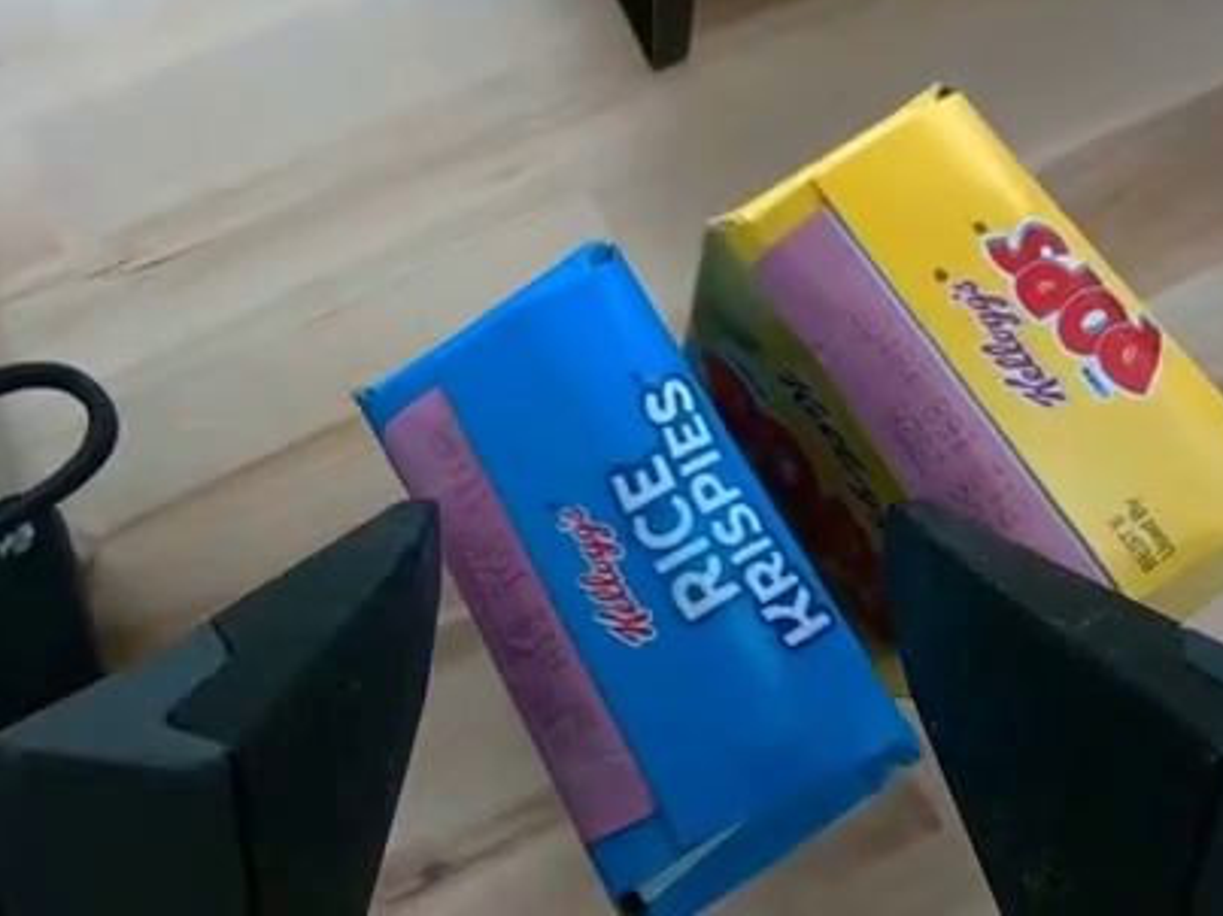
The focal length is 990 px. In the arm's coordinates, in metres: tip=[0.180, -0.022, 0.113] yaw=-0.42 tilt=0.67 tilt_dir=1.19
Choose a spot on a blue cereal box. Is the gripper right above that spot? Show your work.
Blue cereal box: pixel (638, 580)
Where the gripper would land: (672, 563)
Error right in the image ≈ -0.005 m
Error up in the image ≈ -0.002 m
Image right, in the arm's axes = (cos(yaw), sin(yaw)) = (cos(-0.42), sin(-0.42)) = (0.913, -0.408)
Image up, in the arm's axes = (-sin(yaw), cos(yaw)) = (0.408, 0.913)
Move = error right × image right + error up × image up = -0.005 × (0.913, -0.408) + (-0.002) × (0.408, 0.913) = (-0.005, 0.000) m
New position = tip + move = (0.180, -0.022) + (-0.005, 0.000) = (0.175, -0.022) m
Distance to move = √((-0.005)² + 0.000²) = 0.005 m
Lined up (within 0.02 m)? 0.005 < 0.02, so yes
